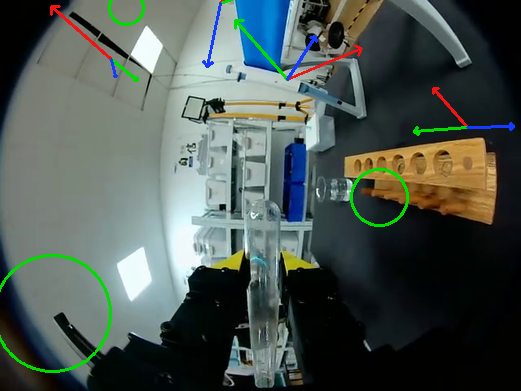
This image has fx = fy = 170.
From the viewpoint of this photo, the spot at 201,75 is 222 cm away.
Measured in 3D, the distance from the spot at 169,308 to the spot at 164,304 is 23 cm.
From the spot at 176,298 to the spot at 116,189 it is 250 cm.
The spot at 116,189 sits 144 cm from the camera.
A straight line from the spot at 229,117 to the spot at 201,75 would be 141 cm long.
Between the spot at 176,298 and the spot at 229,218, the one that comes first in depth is the spot at 229,218.
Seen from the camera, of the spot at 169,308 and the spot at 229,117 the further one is the spot at 169,308.
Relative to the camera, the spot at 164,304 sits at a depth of 220 cm.
